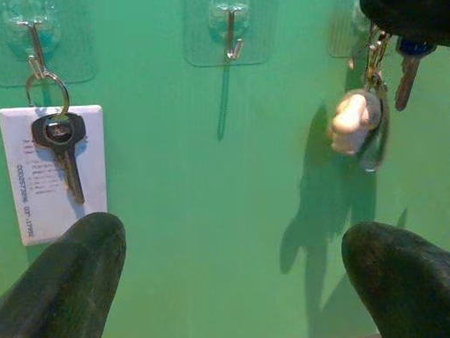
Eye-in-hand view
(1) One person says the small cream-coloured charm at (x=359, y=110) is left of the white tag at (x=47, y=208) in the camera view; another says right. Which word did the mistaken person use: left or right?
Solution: left
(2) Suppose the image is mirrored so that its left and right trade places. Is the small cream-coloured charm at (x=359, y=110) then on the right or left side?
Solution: left
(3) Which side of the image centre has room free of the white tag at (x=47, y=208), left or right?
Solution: right
